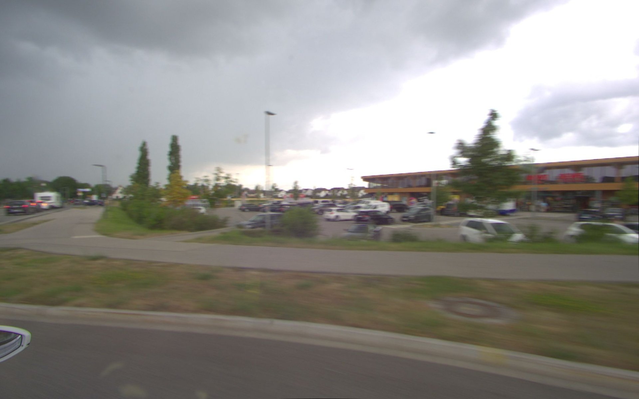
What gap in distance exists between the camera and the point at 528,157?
43.1 feet

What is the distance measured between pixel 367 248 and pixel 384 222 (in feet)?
75.2

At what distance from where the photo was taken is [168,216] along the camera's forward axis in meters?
18.6

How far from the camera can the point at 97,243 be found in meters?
11.1

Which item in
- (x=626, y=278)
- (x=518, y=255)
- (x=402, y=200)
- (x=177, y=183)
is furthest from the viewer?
(x=402, y=200)

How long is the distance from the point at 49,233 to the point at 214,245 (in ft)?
30.1

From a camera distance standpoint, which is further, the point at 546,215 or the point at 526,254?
the point at 546,215

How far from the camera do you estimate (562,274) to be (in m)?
6.37

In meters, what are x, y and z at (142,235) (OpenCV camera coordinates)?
(-7.40, 1.19, 13.61)

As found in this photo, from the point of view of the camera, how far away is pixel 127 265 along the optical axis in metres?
7.36

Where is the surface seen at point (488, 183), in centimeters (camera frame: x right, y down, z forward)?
(671, -85, 1302)

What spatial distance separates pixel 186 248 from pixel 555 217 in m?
49.7

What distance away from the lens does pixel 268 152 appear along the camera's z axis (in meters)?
22.5

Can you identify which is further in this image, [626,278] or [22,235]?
[22,235]

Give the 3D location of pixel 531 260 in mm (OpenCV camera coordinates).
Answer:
(5217, 1290, 8044)

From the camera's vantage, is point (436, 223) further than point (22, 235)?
Yes

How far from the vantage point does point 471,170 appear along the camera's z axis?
47.0 ft

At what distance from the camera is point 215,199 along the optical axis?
20.8 m

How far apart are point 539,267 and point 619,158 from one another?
57.9 meters

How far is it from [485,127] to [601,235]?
5.72 meters

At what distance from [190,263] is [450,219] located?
120 ft

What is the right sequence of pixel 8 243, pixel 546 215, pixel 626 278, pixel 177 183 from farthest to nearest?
pixel 546 215, pixel 177 183, pixel 8 243, pixel 626 278

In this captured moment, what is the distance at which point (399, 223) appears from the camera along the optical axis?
112 ft
